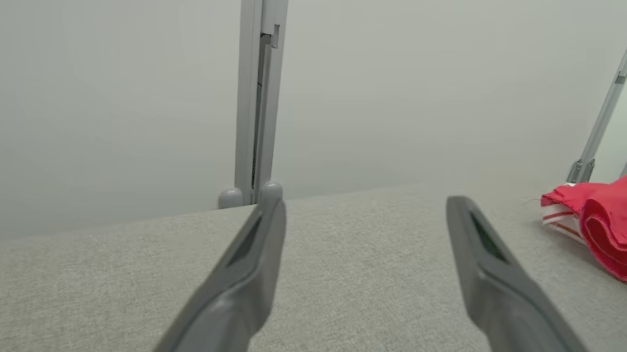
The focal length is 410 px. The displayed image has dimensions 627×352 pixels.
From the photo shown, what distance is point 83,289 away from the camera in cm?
27.7

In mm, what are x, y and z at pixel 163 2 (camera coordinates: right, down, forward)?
(-187, -217, 526)

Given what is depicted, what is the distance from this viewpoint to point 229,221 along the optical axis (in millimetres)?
376

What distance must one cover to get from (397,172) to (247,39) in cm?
42.2

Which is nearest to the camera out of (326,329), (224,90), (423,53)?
(326,329)

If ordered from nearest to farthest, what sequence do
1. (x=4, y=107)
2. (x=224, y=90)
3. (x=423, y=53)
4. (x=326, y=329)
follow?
(x=326, y=329) → (x=4, y=107) → (x=224, y=90) → (x=423, y=53)

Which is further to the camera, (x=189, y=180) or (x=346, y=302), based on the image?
(x=189, y=180)

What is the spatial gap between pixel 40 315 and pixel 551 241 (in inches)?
16.25

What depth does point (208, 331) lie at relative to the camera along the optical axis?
73 millimetres

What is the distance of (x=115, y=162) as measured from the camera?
1.933 ft

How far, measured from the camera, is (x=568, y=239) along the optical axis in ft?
1.299

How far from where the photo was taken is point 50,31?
0.492 metres

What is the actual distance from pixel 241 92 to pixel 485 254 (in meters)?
0.583

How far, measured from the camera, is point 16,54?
1.598ft

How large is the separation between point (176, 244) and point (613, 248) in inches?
14.41

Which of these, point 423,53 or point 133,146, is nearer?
point 133,146

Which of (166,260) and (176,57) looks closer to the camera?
(166,260)

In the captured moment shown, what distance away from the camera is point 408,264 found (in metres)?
0.325

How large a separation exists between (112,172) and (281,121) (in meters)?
0.252

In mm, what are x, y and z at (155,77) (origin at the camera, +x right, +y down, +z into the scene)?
(-205, -130, 562)

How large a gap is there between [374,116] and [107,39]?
1.445 feet

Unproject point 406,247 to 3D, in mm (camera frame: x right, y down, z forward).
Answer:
(80, 62, 347)

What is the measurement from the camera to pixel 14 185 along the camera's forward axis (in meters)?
0.547
